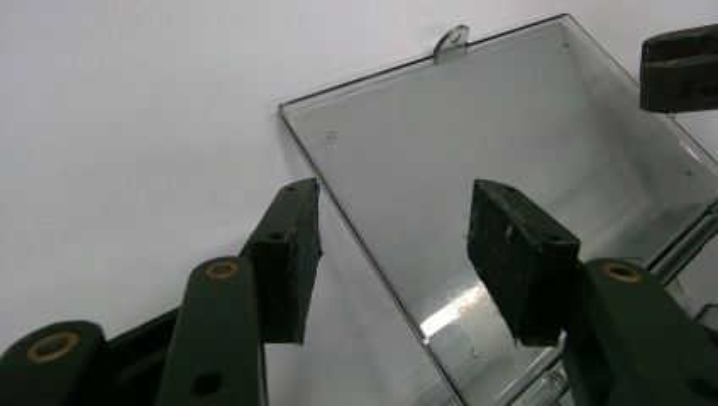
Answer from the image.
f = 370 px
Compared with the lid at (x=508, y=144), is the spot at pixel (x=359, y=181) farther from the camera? No
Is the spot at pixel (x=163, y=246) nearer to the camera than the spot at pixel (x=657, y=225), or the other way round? The spot at pixel (x=163, y=246)
